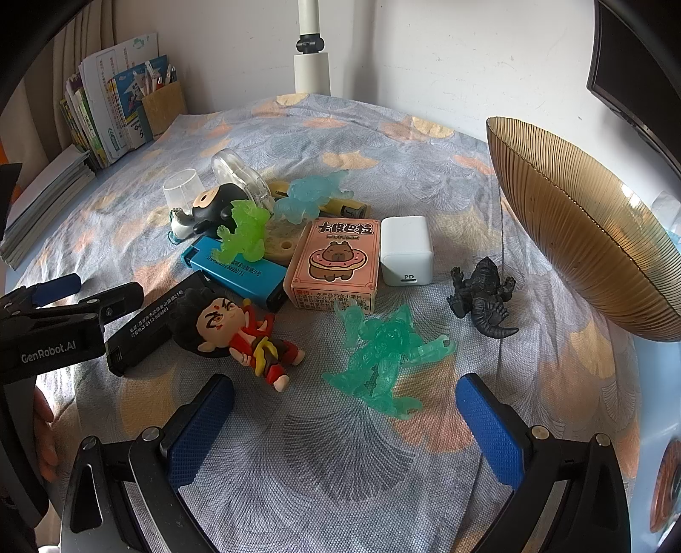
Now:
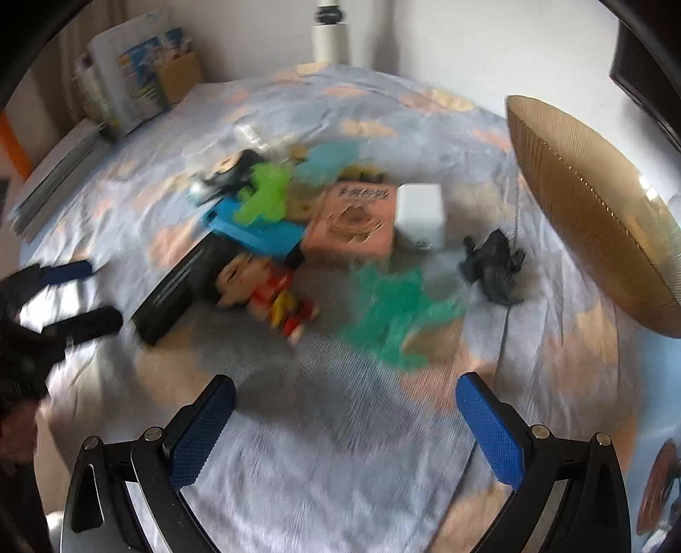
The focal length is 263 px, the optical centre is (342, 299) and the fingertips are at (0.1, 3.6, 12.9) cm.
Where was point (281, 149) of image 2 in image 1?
[261, 183]
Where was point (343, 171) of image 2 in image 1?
[324, 205]
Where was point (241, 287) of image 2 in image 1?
[221, 331]
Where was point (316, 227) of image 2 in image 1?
[299, 265]
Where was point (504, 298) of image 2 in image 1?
[497, 328]
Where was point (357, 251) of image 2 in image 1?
[342, 290]
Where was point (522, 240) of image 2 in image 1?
[510, 265]
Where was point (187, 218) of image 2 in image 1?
[166, 255]
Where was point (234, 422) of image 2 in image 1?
[222, 471]
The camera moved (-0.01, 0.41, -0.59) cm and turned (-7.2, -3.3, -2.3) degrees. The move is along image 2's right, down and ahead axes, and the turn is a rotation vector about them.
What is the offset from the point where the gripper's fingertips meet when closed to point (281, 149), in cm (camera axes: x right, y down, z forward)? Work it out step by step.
Match in image 1: (261, 183)
Lens distortion: too large to triangulate
Estimated depth ≈ 16.5 cm
Right of the camera ≈ -4.5 cm
Down from the camera ≈ -11.0 cm
From the fingertips = (right, down, depth) - fingertips = (-4.5, -11.0, 16.5) - (0.1, 3.6, 12.9) = (-4.6, -14.6, 3.6) cm
If I closed now, would that point be between the fingertips? no
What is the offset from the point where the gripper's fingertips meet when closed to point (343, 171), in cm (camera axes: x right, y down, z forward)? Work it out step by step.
Match in image 1: (324, 205)
Lens distortion: small
Corrected for the turn = (324, 205) rotated by (7.2, 3.3, 2.3) degrees = (343, 166)
Disparity in y = 166 - 171 = -5 px, too small to triangulate
Estimated depth ≈ 15.2 cm
Right of the camera ≈ 0.1 cm
Down from the camera ≈ -8.1 cm
From the fingertips = (right, down, depth) - fingertips = (0.1, -8.1, 15.2) - (0.1, 3.6, 12.9) = (0.0, -11.7, 2.3) cm
If I closed now, would that point be between the fingertips? no
